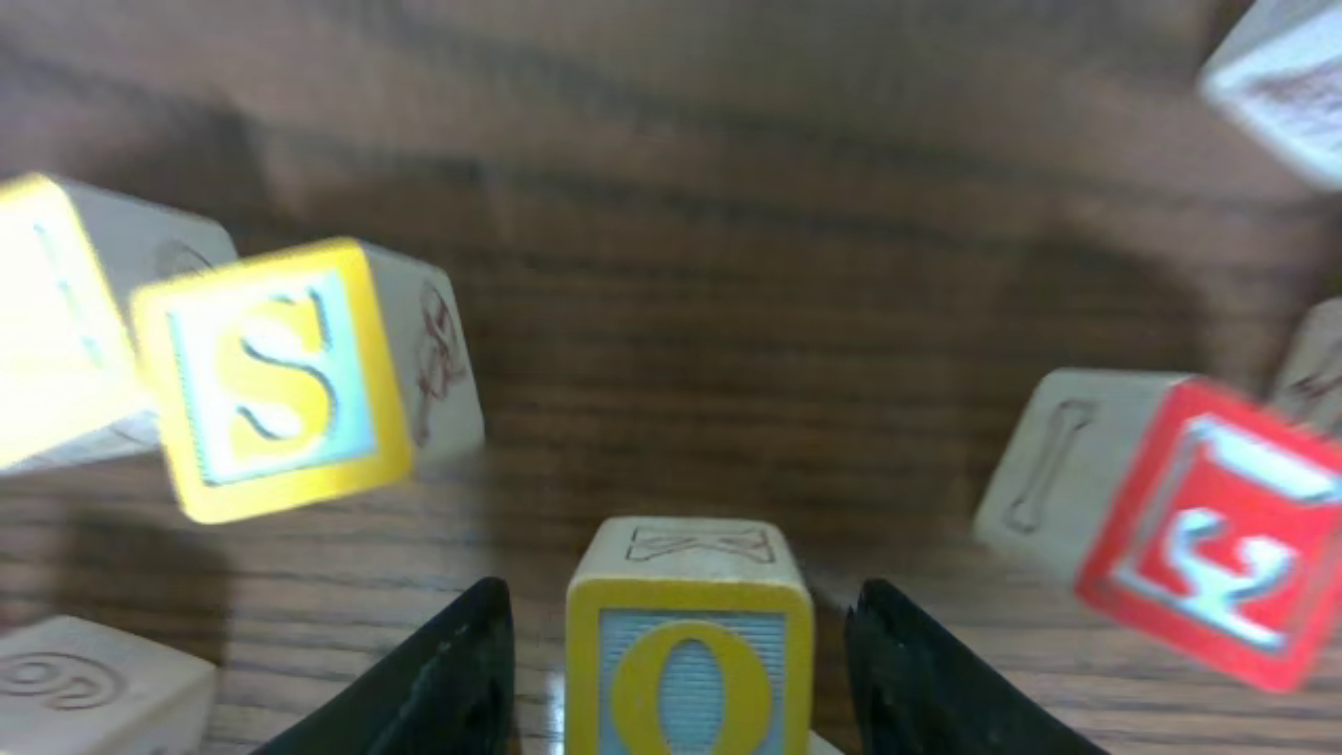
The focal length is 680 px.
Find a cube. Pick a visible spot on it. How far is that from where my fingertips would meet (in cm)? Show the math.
Where the fingertips would meet: pixel (669, 619), depth ≈ 9.5 cm
Cube: pixel (1162, 495), depth ≈ 8.1 cm
Forward = object depth - fingertip depth = 8.1 - 9.5 = -1.4 cm
Right of the fingertips ≈ 5.9 cm
Down from the fingertips ≈ -2.0 cm
Straight-line distance = sqrt(forward^2 + right^2 + down^2) = sqrt((-1.4)^2 + 5.9^2 + (-2.0)^2) = 6.4 cm
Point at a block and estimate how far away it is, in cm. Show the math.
Pixel: (693, 615)
Opposite edges: (567, 636), (812, 636)
Size in the image = 812 - 567 = 245 px
Real size ≈ 3.0 cm
Distance = focal length * real size / size in the image = 680 * 3.0 / 245 = 8.3 cm
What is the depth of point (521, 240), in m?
0.112
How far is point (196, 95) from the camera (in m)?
0.112
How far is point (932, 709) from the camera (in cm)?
6.5
